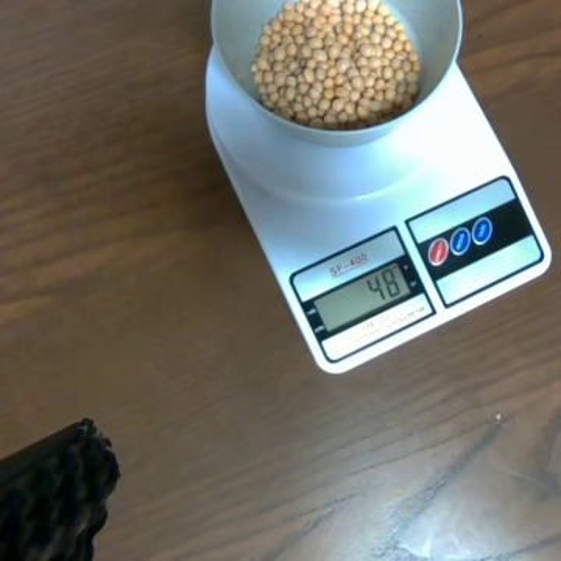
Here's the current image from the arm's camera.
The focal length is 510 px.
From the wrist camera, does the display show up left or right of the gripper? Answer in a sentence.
The display lies to the gripper's right.

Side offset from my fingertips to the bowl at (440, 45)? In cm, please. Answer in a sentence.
For the fingers to line up with the bowl, the hand should shift 4.5 cm right.

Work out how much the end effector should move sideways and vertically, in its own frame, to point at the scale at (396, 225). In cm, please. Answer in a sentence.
The in-plane displacement from the gripper axis to the scale at (396, 225) amounts to 2.5 cm right and 2.6 cm down.

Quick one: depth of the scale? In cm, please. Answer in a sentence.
The depth of the scale is 28.9 cm.

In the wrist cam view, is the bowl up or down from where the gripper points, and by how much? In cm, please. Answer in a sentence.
Viewed through the wrist-mounted camera, the bowl is displaced vertically from the gripper's boresight by 6.7 cm up.

